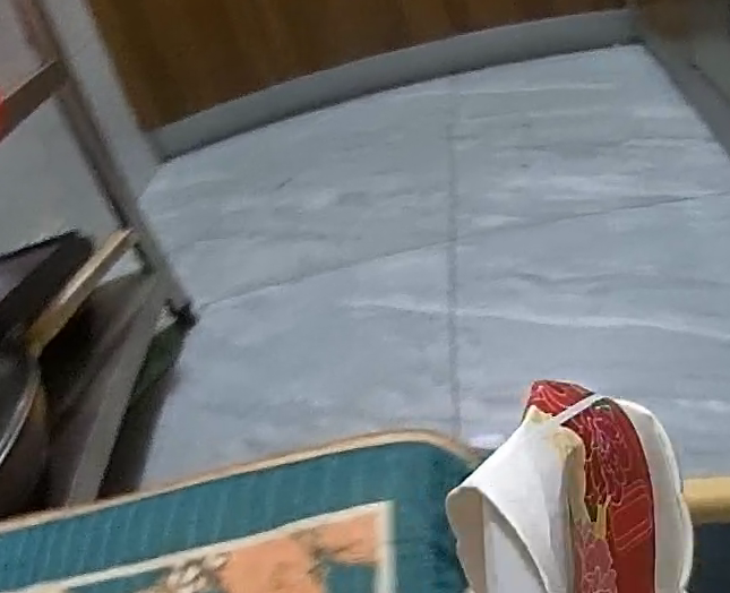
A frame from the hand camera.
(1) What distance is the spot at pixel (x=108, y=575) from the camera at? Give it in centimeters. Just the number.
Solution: 40.3
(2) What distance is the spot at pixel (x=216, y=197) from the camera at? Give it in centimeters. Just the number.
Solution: 144.2
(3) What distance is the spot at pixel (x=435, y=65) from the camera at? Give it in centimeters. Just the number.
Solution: 156.9
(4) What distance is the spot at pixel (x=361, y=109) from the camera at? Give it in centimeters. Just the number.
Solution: 156.8
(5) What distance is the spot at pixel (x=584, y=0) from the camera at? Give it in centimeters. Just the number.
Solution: 143.3
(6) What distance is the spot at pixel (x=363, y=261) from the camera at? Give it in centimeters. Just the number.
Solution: 102.7
